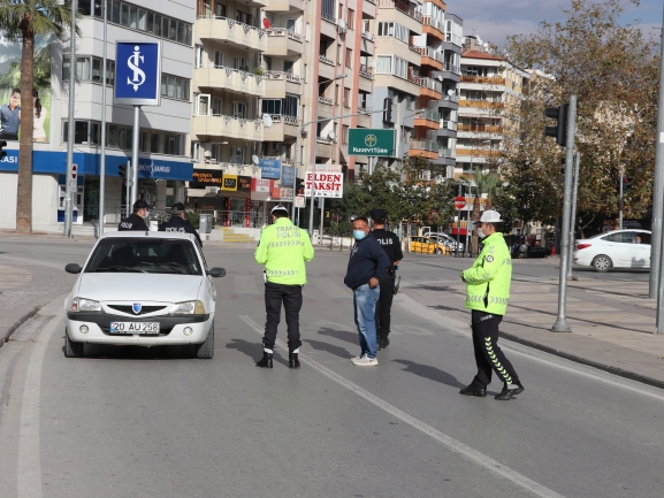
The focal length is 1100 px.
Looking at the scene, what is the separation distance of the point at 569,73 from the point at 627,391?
117 ft

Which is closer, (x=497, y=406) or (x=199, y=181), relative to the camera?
(x=497, y=406)

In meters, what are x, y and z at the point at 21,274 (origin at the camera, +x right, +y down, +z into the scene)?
(-7.32, 0.60, 25.92)

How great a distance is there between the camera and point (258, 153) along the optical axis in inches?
2903

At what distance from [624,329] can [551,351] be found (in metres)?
3.54

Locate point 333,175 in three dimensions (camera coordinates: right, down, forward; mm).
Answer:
(56, -3585, 53563)

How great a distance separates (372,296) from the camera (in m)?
12.8

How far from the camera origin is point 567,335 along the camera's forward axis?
1687cm

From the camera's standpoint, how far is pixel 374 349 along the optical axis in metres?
12.8

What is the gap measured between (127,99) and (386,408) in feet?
126

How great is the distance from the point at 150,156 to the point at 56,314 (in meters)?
44.7

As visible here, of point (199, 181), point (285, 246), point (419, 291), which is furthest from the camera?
point (199, 181)

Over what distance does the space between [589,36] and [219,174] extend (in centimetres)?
2798

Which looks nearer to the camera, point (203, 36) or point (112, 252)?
point (112, 252)

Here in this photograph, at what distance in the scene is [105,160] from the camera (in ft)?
185

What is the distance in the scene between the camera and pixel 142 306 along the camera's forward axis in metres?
12.0

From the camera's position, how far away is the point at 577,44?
45120mm

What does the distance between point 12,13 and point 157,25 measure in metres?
11.7

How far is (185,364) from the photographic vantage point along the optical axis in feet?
40.4

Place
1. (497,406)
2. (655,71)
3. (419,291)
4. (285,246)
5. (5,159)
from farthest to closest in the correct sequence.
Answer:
(5,159) > (655,71) > (419,291) > (285,246) > (497,406)

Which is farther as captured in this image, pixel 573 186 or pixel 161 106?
pixel 161 106

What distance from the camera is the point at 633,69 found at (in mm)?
45064

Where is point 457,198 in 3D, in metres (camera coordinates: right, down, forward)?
(7.45, -3.01, 65.39)
